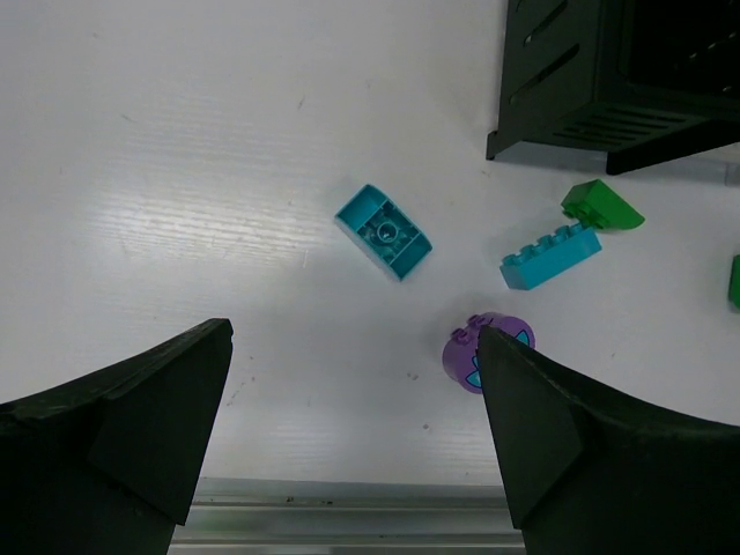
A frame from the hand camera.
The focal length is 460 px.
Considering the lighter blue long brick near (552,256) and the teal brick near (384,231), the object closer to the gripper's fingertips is the teal brick.
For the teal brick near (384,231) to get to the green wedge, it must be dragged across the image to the right.
